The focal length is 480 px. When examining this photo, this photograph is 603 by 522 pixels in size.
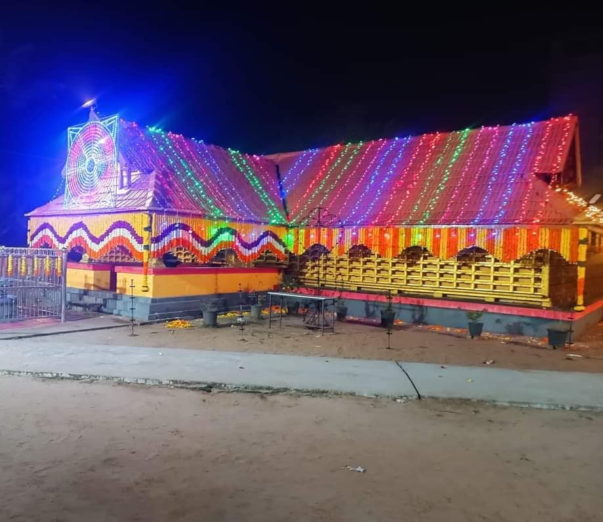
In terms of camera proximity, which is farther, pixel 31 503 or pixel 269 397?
pixel 269 397

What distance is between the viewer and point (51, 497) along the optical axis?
3.99 m

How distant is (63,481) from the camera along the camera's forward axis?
4.29 m

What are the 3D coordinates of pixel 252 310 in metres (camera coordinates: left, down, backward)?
(1.57, 1.60, -15.43)

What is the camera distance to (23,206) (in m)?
30.6

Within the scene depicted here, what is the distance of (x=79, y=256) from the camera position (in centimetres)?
2041

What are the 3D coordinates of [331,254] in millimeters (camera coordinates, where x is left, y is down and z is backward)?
(-1155, -239, -18234)

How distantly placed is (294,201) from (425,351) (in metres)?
10.5

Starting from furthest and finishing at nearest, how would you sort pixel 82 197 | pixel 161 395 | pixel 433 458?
pixel 82 197 > pixel 161 395 > pixel 433 458

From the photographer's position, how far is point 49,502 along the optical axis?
12.8 feet

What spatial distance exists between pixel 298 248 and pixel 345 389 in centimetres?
1170

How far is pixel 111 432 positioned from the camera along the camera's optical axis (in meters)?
5.55

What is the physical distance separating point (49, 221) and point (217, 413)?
14518 millimetres

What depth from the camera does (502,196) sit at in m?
14.7

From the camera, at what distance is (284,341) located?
11.7 metres

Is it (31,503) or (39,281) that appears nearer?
(31,503)

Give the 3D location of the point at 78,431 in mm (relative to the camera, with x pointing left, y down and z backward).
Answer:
(2595, 1988, -5543)

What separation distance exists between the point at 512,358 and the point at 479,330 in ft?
8.22

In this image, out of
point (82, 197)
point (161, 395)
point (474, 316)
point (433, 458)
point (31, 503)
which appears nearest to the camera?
point (31, 503)

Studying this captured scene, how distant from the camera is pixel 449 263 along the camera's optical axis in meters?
15.6

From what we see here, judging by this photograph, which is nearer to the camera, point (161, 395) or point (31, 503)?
point (31, 503)

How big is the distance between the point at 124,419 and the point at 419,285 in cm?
1197

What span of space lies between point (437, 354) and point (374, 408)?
14.7ft
